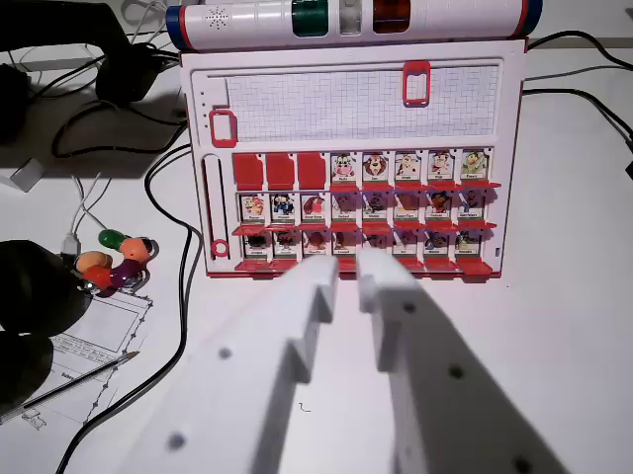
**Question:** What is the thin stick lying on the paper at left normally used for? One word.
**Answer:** Writing

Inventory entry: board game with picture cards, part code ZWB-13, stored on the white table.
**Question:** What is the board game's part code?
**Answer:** ZWB-13

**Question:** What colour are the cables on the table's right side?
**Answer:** Mostly black

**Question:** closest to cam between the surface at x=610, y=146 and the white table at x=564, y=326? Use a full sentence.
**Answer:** Out of the surface at x=610, y=146 and the white table at x=564, y=326, closest to the camera is the white table at x=564, y=326.

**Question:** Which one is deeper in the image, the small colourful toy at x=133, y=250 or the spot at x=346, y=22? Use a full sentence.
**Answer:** Measured from the camera, the farther of the spot at x=346, y=22 and the small colourful toy at x=133, y=250 is the small colourful toy.

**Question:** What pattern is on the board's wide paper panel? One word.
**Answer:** Grid

